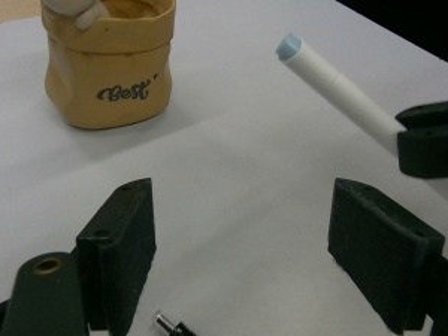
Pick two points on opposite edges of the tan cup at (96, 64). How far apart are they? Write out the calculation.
Real size ≈ 7.4 cm
Edge pixels: (49, 67), (168, 61)
Size in pixels = √((168 - 49)² + (67 - 61)²) = 119 px
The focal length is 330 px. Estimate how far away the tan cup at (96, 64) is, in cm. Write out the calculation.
Depth = focal length × real size / size in pixels = 330 × 7.4 / 119 = 20.5 cm
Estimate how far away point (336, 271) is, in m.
0.186
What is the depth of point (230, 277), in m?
0.173
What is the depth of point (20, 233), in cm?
17.0
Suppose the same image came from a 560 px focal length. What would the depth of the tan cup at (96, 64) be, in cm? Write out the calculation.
Depth = focal length × real size / size in pixels = 560 × 7.4 / 119 = 34.8 cm
